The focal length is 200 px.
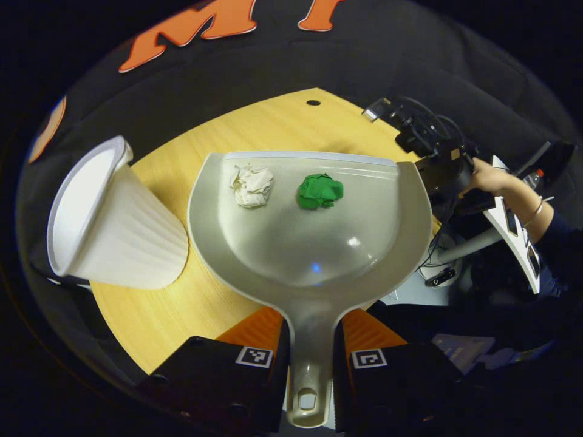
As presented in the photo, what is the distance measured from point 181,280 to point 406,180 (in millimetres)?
435

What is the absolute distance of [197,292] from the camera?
33.6 cm

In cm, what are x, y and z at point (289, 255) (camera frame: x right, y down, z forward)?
(-0.2, 3.6, 16.1)

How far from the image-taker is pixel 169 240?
296 millimetres

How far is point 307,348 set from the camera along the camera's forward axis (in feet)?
0.30

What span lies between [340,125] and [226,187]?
23.31 inches

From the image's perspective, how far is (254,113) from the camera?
61.0cm

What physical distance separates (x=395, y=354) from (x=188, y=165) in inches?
24.15

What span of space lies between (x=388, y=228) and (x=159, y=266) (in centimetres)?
34.7

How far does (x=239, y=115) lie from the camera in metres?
0.60

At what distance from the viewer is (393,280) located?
11.4 centimetres

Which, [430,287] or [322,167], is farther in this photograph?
[430,287]

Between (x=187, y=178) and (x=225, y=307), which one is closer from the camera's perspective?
(x=225, y=307)

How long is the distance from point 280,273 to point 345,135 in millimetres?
588

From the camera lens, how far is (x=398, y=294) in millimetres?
980

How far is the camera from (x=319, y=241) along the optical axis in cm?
16.6

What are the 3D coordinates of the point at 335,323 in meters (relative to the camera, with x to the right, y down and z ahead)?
(0.025, 0.072, 0.099)

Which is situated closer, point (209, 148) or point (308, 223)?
point (308, 223)

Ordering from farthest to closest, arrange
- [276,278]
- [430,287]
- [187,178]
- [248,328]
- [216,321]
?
[430,287]
[187,178]
[216,321]
[276,278]
[248,328]

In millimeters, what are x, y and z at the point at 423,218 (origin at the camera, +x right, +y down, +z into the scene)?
(110, -1, 135)

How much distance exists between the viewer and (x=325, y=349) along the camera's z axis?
8.7cm

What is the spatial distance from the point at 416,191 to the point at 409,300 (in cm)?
118.5

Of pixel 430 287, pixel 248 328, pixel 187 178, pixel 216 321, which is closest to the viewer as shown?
pixel 248 328
